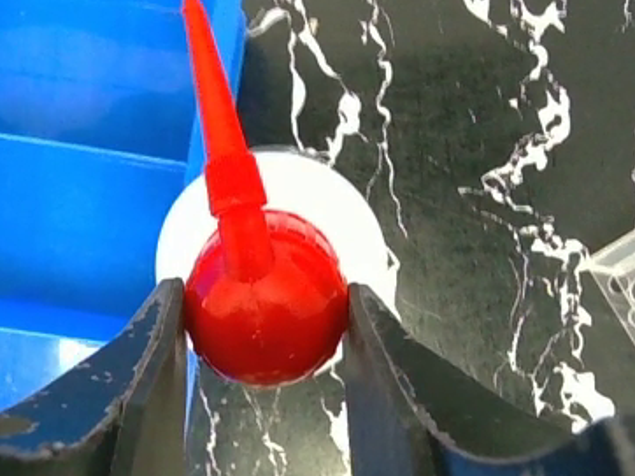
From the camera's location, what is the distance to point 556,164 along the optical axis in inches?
14.18

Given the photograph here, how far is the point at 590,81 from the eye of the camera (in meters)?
0.359

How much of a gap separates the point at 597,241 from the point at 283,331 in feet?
0.914

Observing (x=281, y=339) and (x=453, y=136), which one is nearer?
(x=281, y=339)

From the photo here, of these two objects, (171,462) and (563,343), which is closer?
(171,462)

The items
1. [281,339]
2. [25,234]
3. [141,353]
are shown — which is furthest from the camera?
[25,234]

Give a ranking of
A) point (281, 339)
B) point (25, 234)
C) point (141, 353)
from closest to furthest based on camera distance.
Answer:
point (141, 353), point (281, 339), point (25, 234)

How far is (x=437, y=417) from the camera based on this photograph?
0.258 feet

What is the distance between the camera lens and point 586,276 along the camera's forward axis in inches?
14.29

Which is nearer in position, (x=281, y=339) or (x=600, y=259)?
(x=281, y=339)

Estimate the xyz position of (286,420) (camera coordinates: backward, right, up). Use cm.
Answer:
(-36.2, -1.6, -9.5)

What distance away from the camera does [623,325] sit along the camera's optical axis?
14.34 inches

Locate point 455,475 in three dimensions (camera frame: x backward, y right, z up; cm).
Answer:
(-5.8, 1.1, -1.9)

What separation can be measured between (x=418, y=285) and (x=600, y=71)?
0.477 ft

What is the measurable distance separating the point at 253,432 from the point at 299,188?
0.754 ft

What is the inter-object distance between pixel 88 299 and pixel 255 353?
0.816 ft

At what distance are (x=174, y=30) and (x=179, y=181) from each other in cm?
7.9

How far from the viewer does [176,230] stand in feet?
0.565

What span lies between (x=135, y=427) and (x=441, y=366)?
4.3 centimetres

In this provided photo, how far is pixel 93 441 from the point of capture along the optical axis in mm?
66

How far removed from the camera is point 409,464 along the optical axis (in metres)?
0.073

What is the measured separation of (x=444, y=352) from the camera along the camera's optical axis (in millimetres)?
363

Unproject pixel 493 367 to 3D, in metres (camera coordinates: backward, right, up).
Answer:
(-0.364, 0.091, -0.067)
